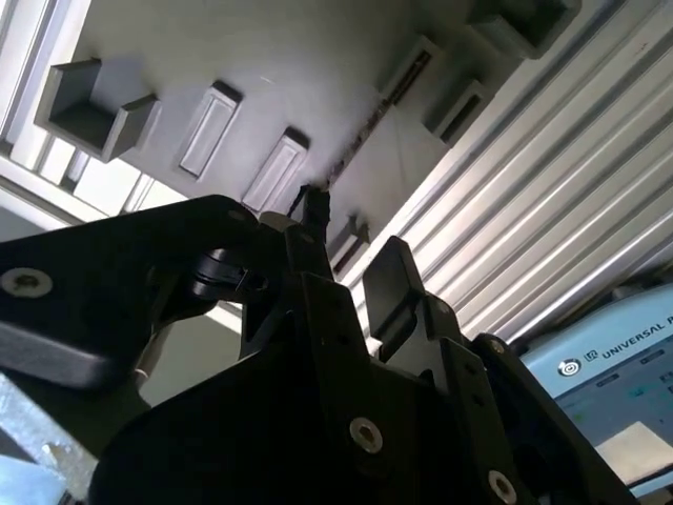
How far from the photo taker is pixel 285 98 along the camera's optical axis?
23.9cm

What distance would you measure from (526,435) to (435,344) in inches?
1.07

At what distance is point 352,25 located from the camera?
0.221 m

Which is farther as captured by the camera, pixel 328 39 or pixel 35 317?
pixel 328 39

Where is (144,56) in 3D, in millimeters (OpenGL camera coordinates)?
(-105, 108, -227)

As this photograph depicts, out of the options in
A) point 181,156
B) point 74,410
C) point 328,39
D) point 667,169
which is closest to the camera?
point 74,410

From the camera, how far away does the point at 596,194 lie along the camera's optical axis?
0.279 m

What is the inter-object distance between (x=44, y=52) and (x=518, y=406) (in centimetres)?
28.9

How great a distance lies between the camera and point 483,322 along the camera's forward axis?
332 millimetres

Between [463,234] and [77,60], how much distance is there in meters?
0.260

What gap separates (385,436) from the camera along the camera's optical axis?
0.065 m

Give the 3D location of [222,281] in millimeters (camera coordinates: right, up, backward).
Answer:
(-27, -7, -100)

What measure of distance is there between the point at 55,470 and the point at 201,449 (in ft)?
0.076

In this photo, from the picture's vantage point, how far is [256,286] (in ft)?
0.348

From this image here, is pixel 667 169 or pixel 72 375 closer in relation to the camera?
pixel 72 375

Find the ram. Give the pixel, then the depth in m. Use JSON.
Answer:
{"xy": [369, 126], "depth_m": 0.245}

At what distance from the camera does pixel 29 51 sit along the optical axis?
9.15 inches

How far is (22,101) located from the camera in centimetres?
24.6
